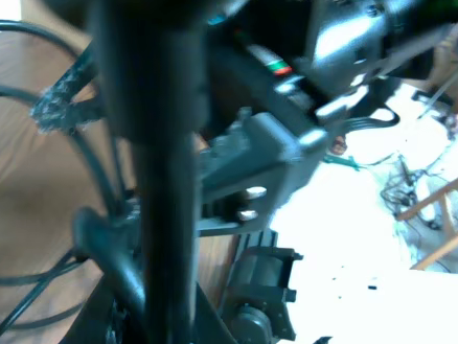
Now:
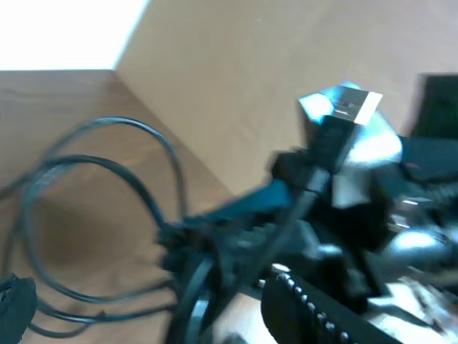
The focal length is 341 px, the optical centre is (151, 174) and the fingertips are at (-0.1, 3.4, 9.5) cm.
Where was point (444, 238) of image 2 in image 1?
[380, 11]
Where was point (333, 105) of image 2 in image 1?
out of view
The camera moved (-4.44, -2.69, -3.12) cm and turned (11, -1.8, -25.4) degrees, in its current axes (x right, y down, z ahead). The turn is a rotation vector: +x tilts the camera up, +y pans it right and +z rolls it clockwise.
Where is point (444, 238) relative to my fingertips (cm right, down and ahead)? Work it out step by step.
Match in image 1: (380, 11)
Lens distortion: small
Without the rotation = (380, 11) rotated by (-11, 1.8, 25.4) degrees = (419, 192)
Parallax in y = 192 - 238 = -46 px
Pixels from centre = 192 - 174 = 18 px
Depth = (focal length * move down - pixels from centre * move ahead) / parallax = (341 * (-2.69) - 18 * (-3.12)) / (-46) = (-917.29 - (-56.16)) / (-46) = -861.13 / (-46) = 18.7 cm
Right of the camera ≈ 16.3 cm
Down from the camera ≈ 3.6 cm
From the fingertips = (right, down, depth) - fingertips = (16.3, 3.6, 18.7) - (-0.1, 3.4, 9.5) = (16.4, 0.2, 9.2) cm
Between the fingers? no
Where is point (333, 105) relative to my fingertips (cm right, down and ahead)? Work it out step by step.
Match in image 1: out of view, so can't triangulate
Depth ≈ 14.4 cm
Right of the camera = (x - centre x) * depth / focal length = (333 - 151) * 14.4 / 341 = 7.7 cm
Down from the camera = (y - centre y) * depth / focal length = (105 - 174) * 14.4 / 341 = -2.9 cm
From the fingertips = (right, down, depth) - fingertips = (7.7, -2.9, 14.4) - (-0.1, 3.4, 9.5) = (7.8, -6.3, 4.9) cm
Between the fingers? no
